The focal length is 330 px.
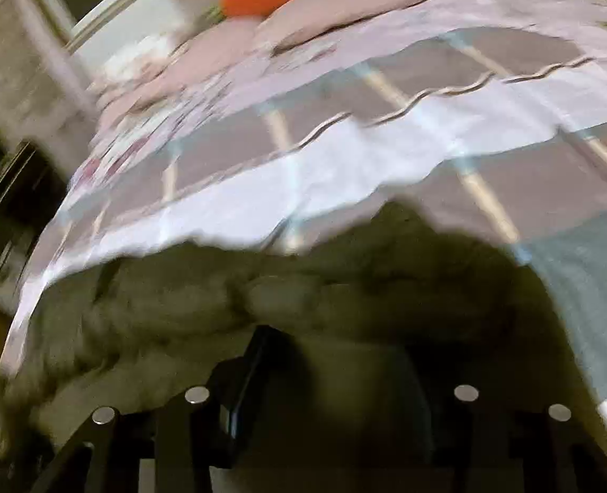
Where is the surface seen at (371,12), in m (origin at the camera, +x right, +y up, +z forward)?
(0.173, 0.657, 0.729)

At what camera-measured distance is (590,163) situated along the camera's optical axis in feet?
0.826

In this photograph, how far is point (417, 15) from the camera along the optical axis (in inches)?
25.89

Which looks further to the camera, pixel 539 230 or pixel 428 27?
pixel 428 27

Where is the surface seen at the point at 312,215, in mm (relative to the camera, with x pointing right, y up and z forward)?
(10, 34, 359)

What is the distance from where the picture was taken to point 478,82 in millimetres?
400

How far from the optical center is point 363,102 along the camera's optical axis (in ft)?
1.525

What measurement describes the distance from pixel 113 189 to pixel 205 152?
27.8 centimetres

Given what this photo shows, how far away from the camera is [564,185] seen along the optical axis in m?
0.254

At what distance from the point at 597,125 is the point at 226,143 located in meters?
0.583

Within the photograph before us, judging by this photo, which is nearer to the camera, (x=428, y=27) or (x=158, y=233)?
(x=158, y=233)

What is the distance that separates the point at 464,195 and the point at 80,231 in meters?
0.743

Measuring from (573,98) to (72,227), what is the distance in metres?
1.028

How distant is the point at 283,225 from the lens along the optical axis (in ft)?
1.202

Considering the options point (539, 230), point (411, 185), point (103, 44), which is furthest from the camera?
point (103, 44)

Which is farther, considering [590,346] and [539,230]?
[539,230]

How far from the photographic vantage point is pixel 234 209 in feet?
1.378

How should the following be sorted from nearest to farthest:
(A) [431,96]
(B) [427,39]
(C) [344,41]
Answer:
(A) [431,96] → (B) [427,39] → (C) [344,41]

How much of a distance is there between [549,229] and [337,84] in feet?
1.427

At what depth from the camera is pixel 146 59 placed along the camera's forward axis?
2.795ft

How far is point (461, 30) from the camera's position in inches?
20.18

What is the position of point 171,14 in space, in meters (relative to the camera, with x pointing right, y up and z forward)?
(-0.582, 0.972, 1.040)

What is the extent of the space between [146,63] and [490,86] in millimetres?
990
